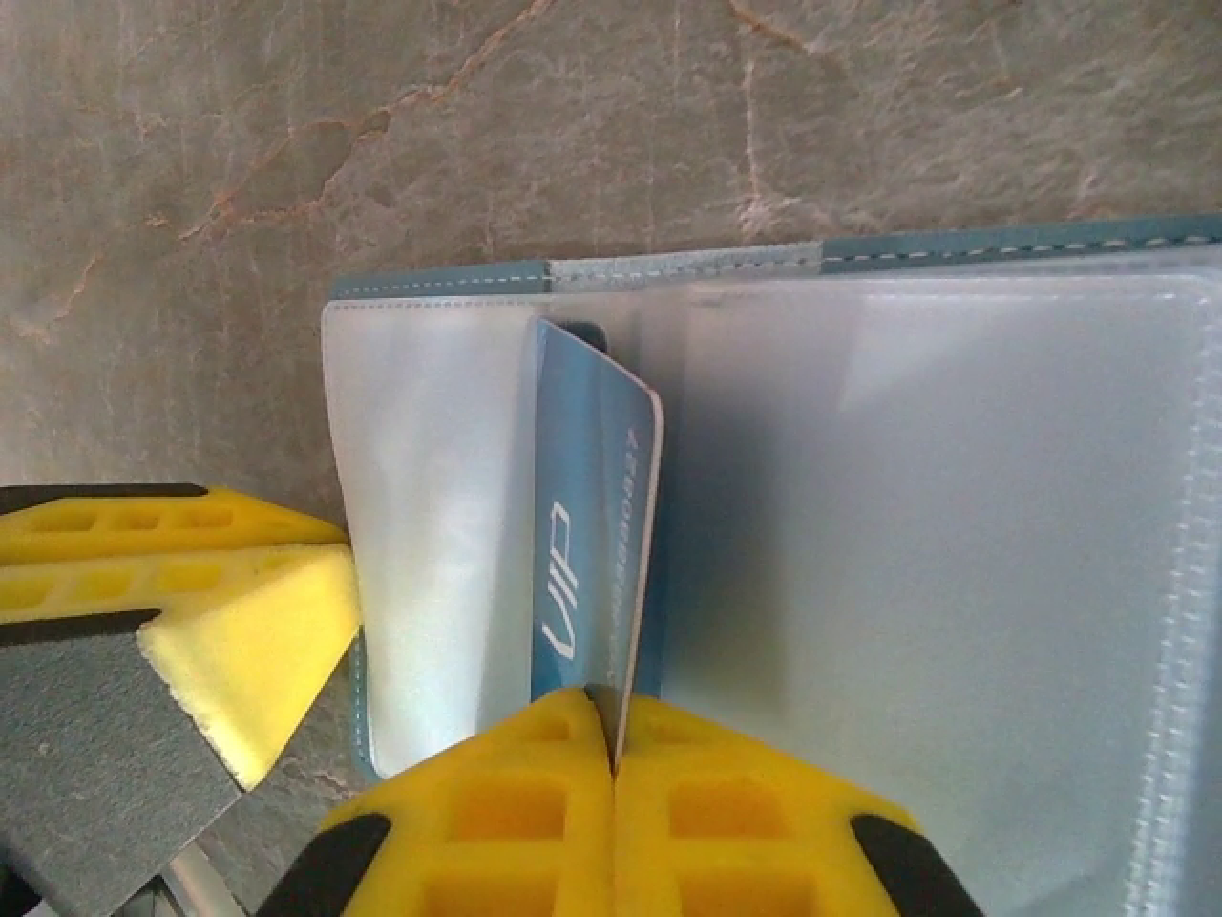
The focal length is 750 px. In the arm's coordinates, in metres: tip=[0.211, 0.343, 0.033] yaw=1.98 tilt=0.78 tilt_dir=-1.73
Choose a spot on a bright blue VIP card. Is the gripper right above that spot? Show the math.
Bright blue VIP card: at (596, 411)
Going straight down, the gripper lands at: (698, 693)
Error right in the image ~ -0.002 m
Error up in the image ~ 0.040 m
Image right, in the arm's axes = (cos(yaw), sin(yaw)) = (cos(1.98), sin(1.98)) = (-0.398, 0.917)
Image up, in the arm's axes = (-sin(yaw), cos(yaw)) = (-0.917, -0.398)
Move = error right * image right + error up * image up = -0.002 * (-0.398, 0.917) + 0.040 * (-0.917, -0.398) = (-0.036, -0.018) m
Goal = tip + move = (0.211, 0.343) + (-0.036, -0.018) = (0.175, 0.325) m
Length of the move = sqrt((-0.036)**2 + (-0.018)**2) = 0.040 m
Lined up (within 0.02 m)? 0.040 >= 0.02, so no
